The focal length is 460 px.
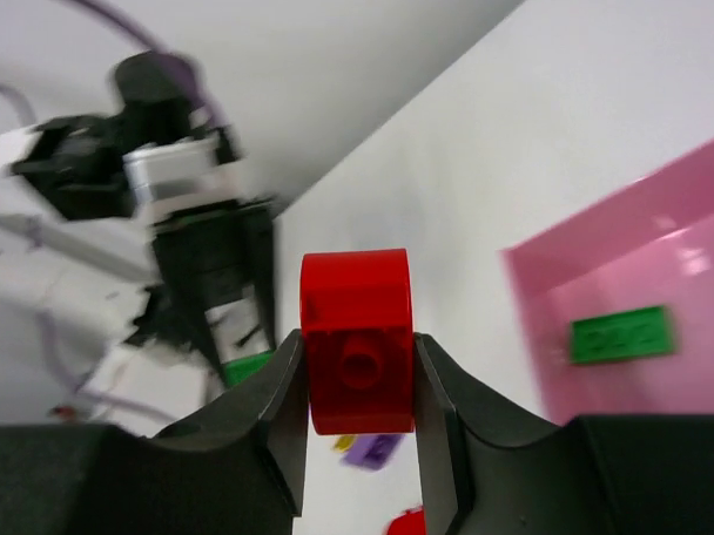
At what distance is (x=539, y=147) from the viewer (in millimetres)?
445

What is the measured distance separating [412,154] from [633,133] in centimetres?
27.3

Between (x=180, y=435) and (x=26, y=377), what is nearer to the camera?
(x=180, y=435)

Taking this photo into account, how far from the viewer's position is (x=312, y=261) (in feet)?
0.455

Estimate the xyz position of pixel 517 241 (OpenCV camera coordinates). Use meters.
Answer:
(0.146, -0.024, 0.415)

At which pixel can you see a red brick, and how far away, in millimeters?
(356, 338), 133 millimeters

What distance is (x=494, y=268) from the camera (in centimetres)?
42.2

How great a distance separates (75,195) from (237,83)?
17.45 inches

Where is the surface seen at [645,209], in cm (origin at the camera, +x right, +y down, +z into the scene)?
(19.3, -3.9, 30.1)

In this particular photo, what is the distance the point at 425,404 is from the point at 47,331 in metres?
1.350

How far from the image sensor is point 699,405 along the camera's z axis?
26.3 centimetres

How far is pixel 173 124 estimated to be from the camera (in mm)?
314

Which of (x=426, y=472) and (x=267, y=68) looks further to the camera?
(x=267, y=68)

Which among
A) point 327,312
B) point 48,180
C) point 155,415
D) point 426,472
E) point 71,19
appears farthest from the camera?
point 155,415

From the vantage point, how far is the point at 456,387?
3.70 inches

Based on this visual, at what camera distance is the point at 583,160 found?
15.80 inches

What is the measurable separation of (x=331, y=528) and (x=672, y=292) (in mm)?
349

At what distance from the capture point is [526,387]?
0.349 meters
